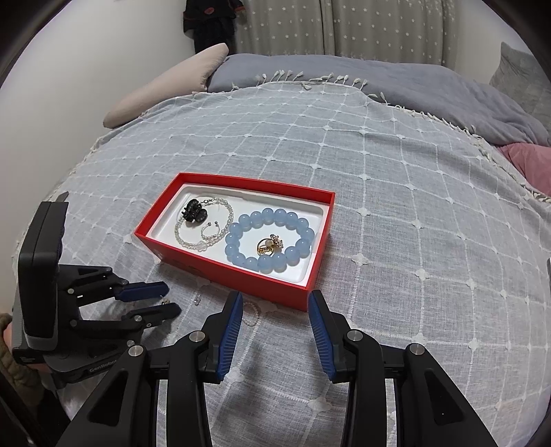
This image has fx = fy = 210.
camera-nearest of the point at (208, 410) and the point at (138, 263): the point at (208, 410)
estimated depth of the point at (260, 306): 19 centimeters
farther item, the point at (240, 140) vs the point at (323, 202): the point at (240, 140)
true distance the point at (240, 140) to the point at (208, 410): 41 centimeters
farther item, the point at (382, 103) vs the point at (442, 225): the point at (382, 103)
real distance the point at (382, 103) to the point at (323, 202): 55 centimeters
